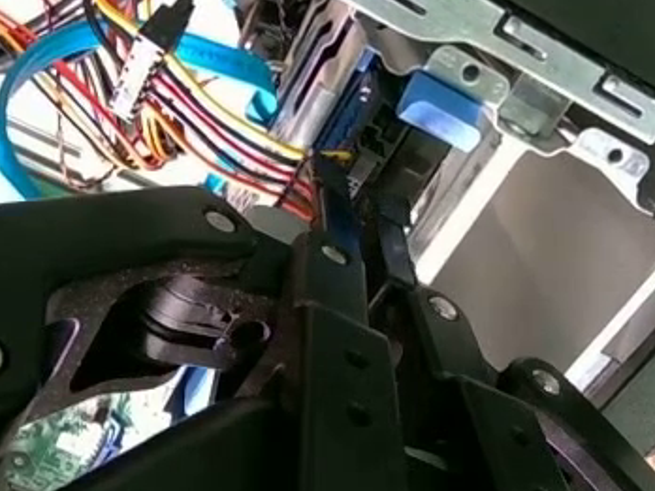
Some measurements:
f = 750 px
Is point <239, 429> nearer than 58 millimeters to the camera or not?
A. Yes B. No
B
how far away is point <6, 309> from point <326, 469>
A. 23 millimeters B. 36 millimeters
B
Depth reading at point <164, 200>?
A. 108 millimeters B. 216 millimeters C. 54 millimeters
A
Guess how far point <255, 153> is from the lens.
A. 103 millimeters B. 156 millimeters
B
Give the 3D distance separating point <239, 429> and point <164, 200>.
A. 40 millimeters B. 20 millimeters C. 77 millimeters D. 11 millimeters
A
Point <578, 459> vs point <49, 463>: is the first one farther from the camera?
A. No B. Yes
A
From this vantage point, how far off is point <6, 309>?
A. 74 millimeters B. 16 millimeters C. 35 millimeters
A
